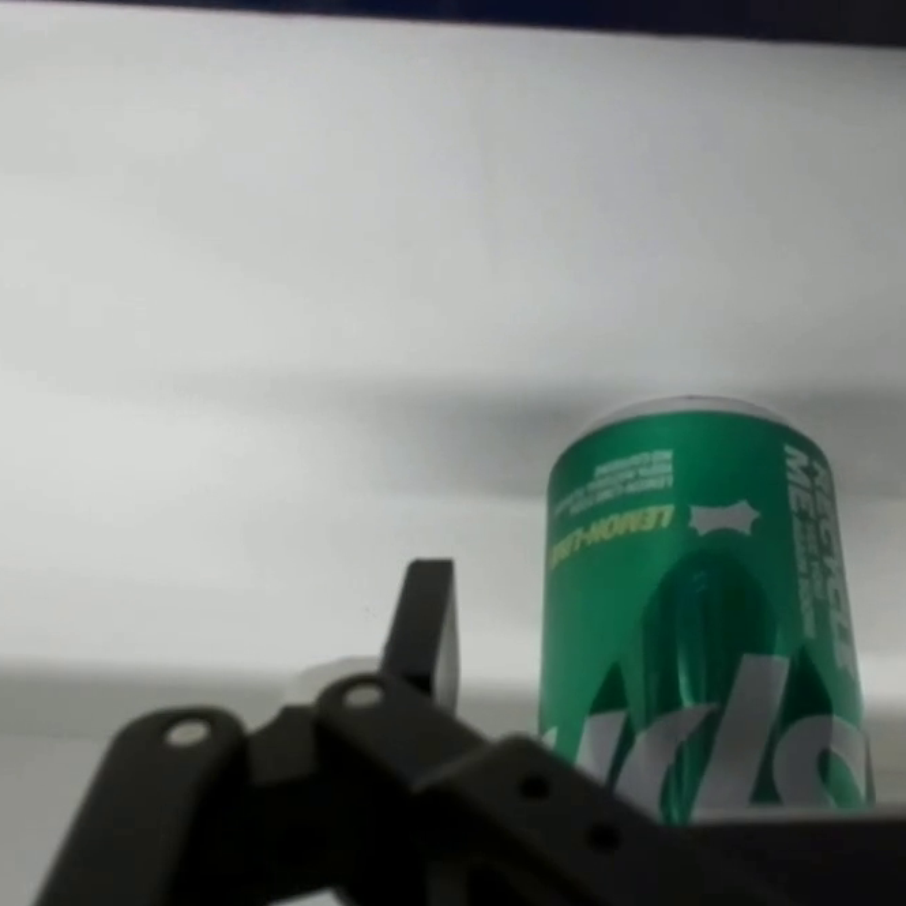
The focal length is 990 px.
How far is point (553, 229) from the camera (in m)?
0.15
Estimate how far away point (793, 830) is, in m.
0.09
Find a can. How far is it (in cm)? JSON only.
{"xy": [691, 585], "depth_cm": 17.4}
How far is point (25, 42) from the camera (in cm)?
13.0
